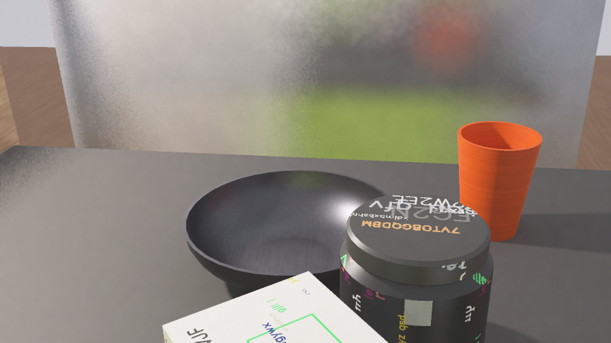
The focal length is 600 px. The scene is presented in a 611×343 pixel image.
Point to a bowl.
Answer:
(275,226)

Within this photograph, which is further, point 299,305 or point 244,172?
point 244,172

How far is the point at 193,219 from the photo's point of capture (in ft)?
1.792

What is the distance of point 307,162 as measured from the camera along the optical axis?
0.757 m

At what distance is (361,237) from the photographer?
31.6 cm

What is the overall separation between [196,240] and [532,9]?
57.5cm

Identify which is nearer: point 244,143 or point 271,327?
point 271,327

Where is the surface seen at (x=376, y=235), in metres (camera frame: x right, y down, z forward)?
(0.037, 0.034, 0.318)

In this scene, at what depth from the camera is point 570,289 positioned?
50.6 centimetres

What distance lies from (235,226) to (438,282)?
0.317 m

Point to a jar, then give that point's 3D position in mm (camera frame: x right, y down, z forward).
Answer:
[418, 269], at (55, 48, 294)

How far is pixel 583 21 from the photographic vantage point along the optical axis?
2.683 ft

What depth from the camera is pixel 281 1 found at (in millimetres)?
871

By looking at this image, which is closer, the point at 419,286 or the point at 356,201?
the point at 419,286

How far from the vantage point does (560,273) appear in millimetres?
527

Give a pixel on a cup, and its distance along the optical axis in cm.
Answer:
(496, 172), 53.8 cm

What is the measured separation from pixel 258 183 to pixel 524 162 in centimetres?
25.6

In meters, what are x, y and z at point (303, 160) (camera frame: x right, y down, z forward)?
(-0.003, -0.014, 0.765)

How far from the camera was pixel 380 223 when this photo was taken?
329 mm

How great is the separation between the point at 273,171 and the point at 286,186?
0.021 metres
